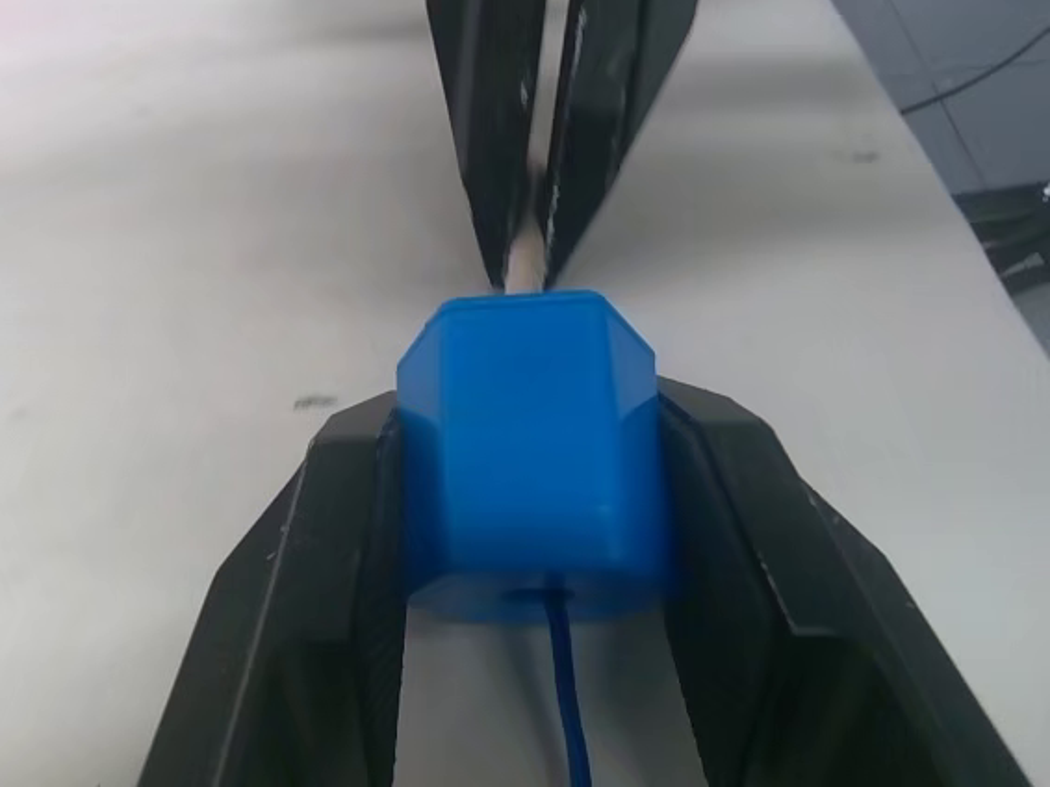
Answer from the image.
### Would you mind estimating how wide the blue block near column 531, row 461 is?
approx. 28 millimetres

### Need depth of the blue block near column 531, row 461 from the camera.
approx. 73 millimetres

